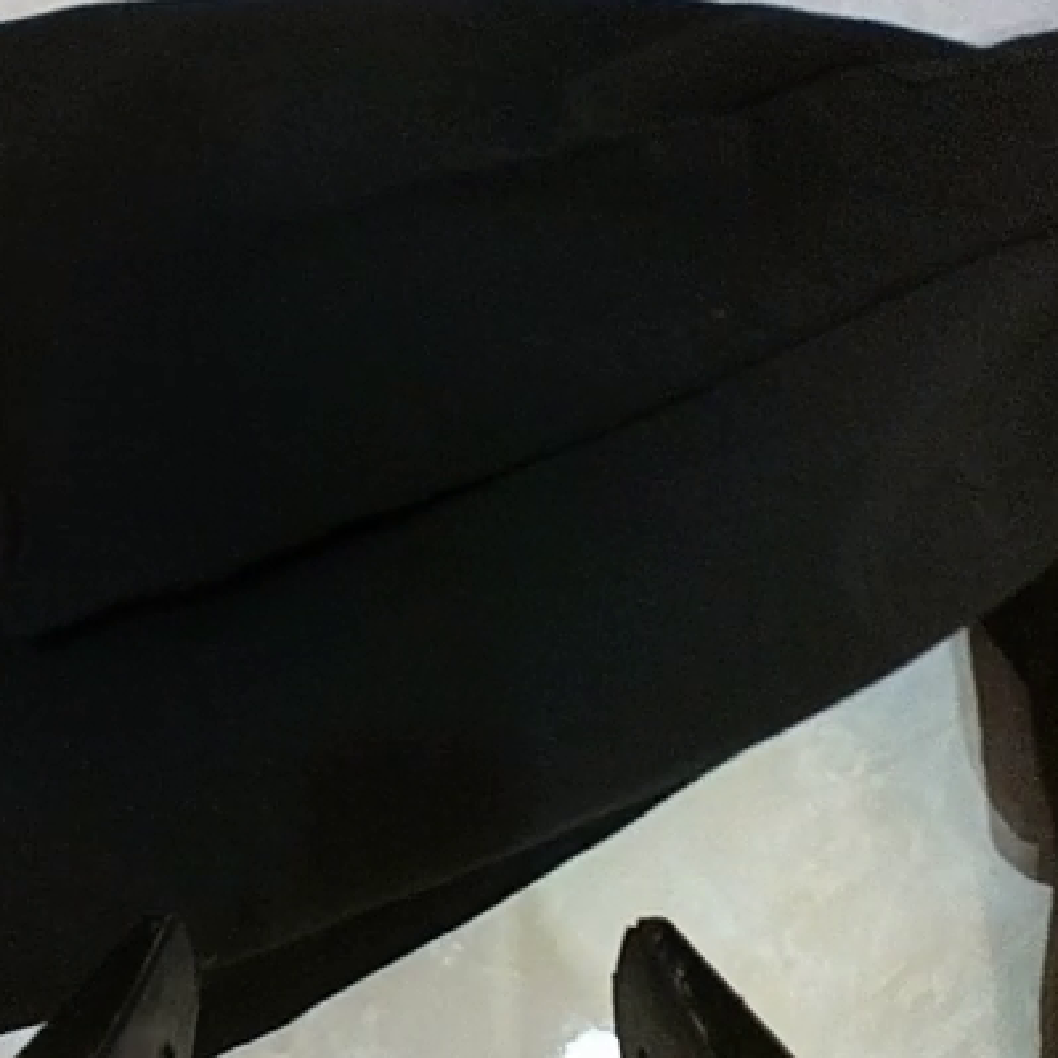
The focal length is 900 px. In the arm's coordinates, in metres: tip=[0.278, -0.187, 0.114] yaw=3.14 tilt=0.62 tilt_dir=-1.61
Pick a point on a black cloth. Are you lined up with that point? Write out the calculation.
Black cloth: at (446, 407)
Going straight down, the gripper lands at: (395, 848)
Gap right in the picture ≈ 0.011 m
Gap up in the picture ≈ 0.089 m
Picture right, in the arm's axes = (cos(yaw), sin(yaw)) = (cos(3.14), sin(3.14)) = (-1.000, 0.002)
Picture up, in the arm's axes = (-sin(yaw), cos(yaw)) = (-0.002, -1.000)
Move = gap right × picture right + gap up × picture up = 0.011 × (-1.000, 0.002) + 0.089 × (-0.002, -1.000) = (-0.011, -0.089) m
Goal = tip + move = (0.278, -0.187) + (-0.011, -0.089) = (0.267, -0.276) m
Distance to move = √((-0.011)² + (-0.089)²) = 0.090 m
Lined up (within 0.02 m)? 0.090 ≥ 0.02, so no
